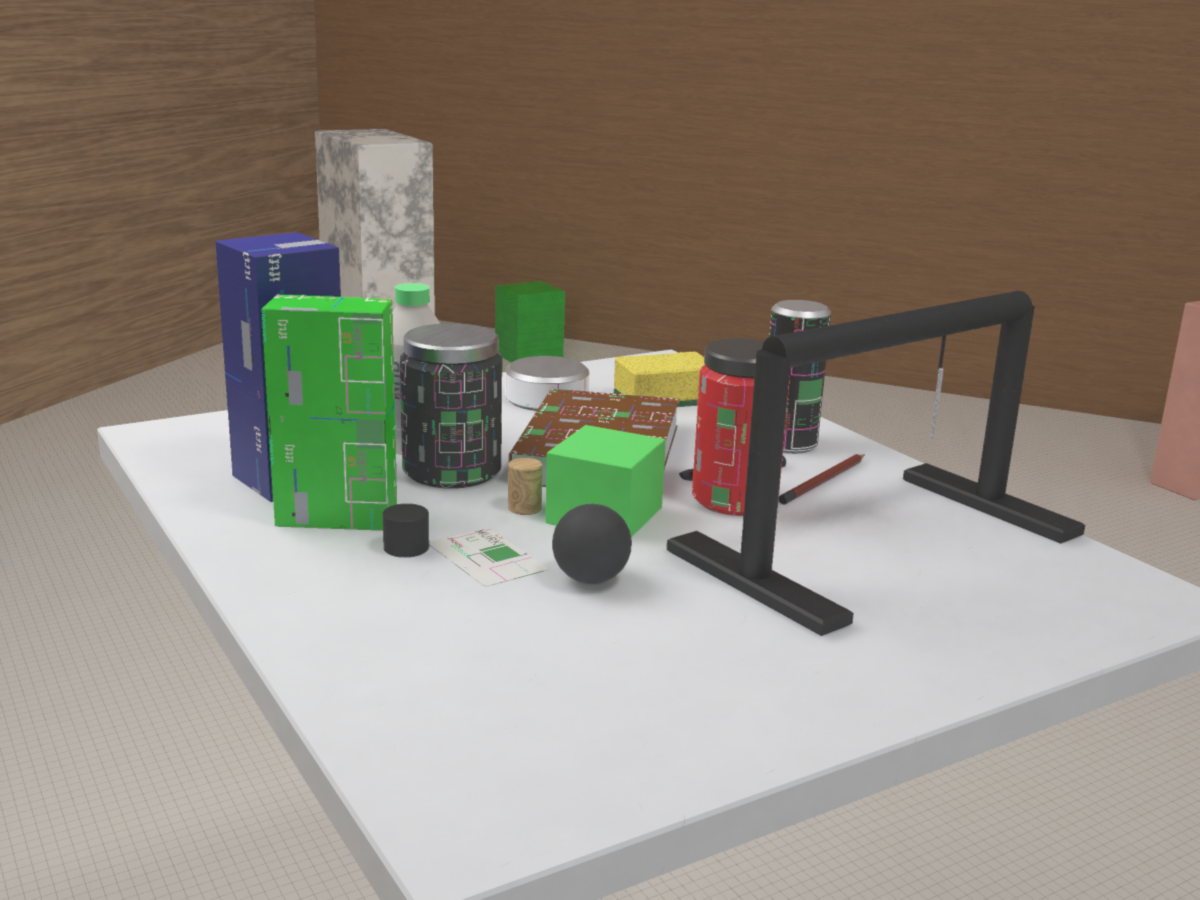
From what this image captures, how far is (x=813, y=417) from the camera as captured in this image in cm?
115.8

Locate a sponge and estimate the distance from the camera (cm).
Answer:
(660, 376), 126.5 cm

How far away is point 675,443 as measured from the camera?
1184 mm

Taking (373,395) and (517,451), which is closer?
(373,395)

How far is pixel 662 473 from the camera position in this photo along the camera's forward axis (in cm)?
102.4

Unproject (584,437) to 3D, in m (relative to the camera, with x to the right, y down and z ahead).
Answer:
(-0.012, -0.010, 1.013)

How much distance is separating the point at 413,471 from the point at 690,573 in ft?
0.888

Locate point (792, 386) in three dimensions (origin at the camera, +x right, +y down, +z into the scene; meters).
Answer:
(0.173, -0.057, 1.143)

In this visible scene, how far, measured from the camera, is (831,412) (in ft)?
12.768

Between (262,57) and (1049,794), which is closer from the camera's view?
(1049,794)

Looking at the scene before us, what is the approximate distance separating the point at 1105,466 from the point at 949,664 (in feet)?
9.712

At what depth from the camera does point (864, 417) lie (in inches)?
151.86

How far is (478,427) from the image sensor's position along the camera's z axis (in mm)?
1046

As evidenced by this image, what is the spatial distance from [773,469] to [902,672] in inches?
6.29

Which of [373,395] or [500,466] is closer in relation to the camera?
[373,395]

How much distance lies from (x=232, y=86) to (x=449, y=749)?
393.4 centimetres

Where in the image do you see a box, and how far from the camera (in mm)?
(330, 410), 943 mm

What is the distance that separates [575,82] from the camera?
4.269m

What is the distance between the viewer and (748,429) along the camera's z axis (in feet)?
3.269
